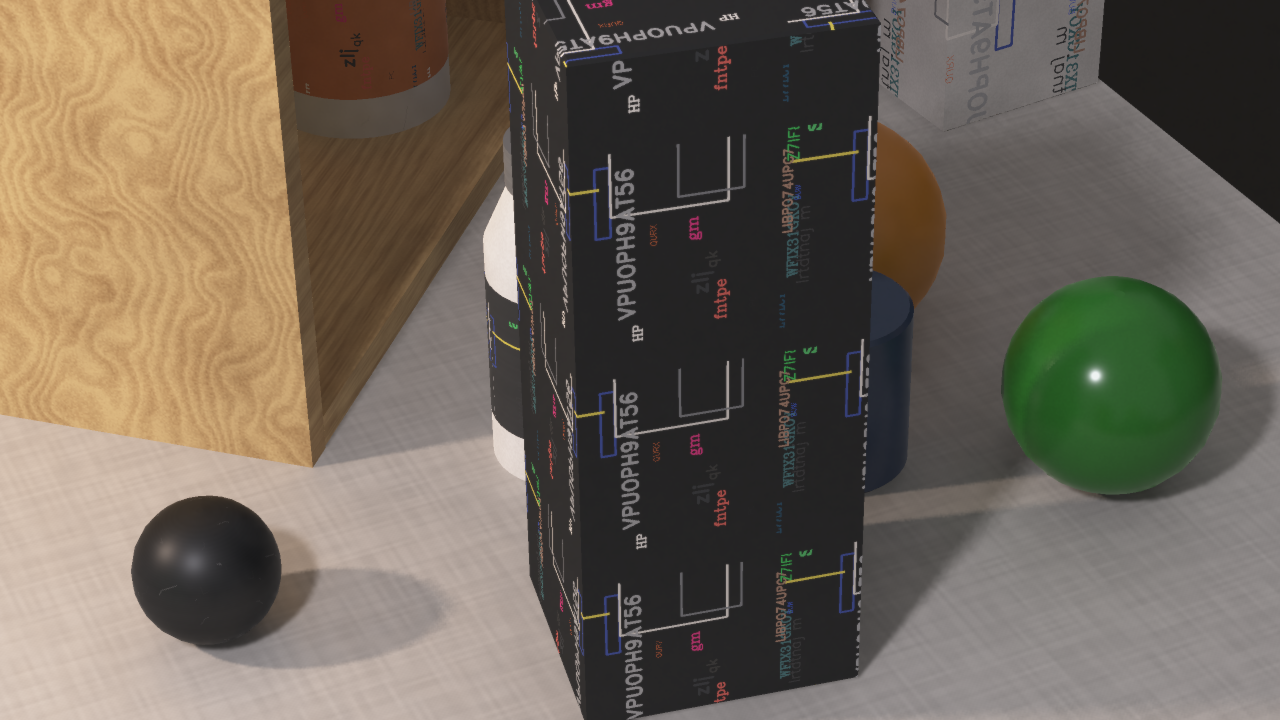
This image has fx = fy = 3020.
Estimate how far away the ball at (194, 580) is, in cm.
79.0
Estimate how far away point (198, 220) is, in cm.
84.0
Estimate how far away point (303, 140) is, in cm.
101.5
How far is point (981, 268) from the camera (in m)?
0.96
